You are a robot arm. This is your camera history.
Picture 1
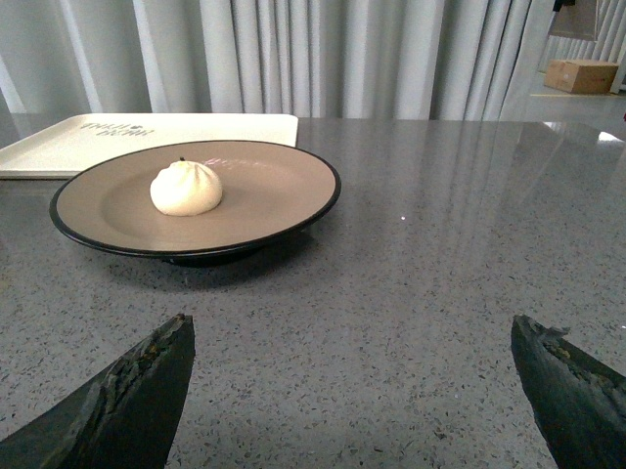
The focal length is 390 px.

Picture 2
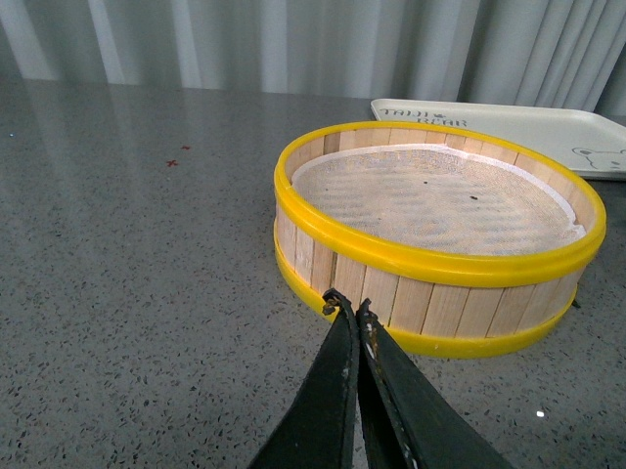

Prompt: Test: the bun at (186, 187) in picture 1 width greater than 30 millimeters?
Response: yes

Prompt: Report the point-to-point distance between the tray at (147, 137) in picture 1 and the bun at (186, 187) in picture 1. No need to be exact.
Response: The distance is about 334 millimeters.

